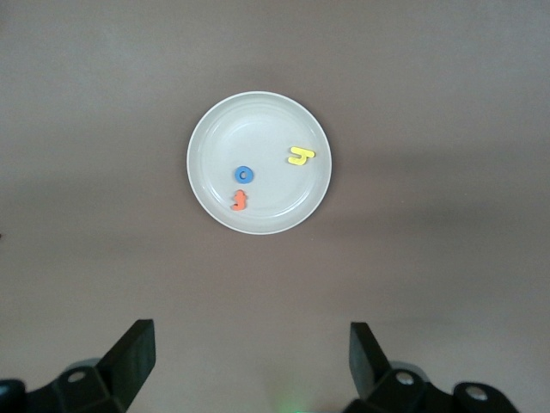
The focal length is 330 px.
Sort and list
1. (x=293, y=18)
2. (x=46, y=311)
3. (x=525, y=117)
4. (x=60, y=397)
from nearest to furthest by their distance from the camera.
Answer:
1. (x=60, y=397)
2. (x=293, y=18)
3. (x=525, y=117)
4. (x=46, y=311)

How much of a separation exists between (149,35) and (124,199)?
232 mm

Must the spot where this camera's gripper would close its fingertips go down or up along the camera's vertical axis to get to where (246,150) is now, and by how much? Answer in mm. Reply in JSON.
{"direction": "up", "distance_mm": 140}

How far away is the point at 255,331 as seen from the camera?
22.48 inches

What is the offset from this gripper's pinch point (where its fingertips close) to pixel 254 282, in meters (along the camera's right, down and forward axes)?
(-0.025, 0.061, 0.376)

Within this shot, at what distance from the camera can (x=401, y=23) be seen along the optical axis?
418 millimetres

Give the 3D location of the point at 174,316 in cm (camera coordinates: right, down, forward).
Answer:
(-17.4, 18.5, 56.5)

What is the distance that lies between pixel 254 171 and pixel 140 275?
26.0 cm

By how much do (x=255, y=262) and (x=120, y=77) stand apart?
328 millimetres

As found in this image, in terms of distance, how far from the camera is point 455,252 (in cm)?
51.5

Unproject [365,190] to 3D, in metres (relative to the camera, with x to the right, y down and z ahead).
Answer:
(0.129, -0.025, 0.487)

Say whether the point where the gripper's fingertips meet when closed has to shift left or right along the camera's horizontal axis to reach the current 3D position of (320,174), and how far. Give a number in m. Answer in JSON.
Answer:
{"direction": "right", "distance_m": 0.071}

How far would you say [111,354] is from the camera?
0.119 m

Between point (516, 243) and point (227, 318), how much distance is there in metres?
0.475

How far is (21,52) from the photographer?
43.9 centimetres

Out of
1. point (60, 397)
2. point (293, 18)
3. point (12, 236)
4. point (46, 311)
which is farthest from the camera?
point (46, 311)

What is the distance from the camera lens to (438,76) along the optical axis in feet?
1.432

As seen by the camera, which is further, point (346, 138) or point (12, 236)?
point (12, 236)

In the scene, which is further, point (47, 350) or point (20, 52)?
point (47, 350)

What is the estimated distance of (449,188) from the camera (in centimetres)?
48.3

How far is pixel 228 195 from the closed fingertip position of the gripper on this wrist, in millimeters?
338

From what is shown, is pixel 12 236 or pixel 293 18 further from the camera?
pixel 12 236

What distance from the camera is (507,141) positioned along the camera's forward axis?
0.460 metres

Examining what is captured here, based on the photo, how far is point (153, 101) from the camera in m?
0.454

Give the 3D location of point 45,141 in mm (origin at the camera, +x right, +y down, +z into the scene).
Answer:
(-333, -96, 475)

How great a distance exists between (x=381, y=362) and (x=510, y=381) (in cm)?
66.4

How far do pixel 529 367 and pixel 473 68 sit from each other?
522 mm
